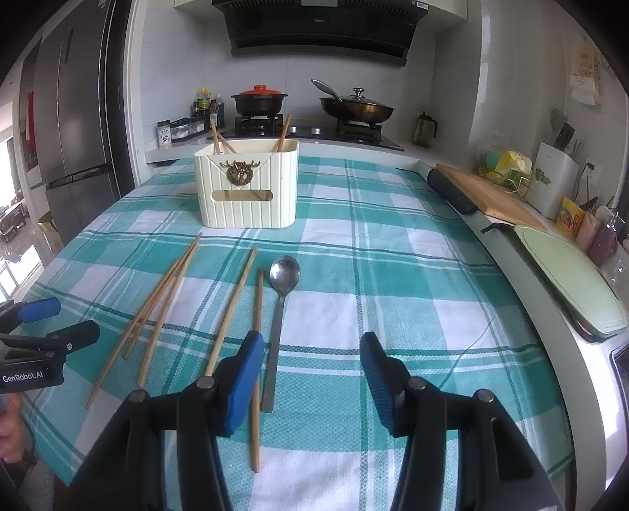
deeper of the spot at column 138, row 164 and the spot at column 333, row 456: spot at column 138, row 164
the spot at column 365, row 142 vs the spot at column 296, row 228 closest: spot at column 296, row 228
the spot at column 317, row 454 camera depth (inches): 5.7
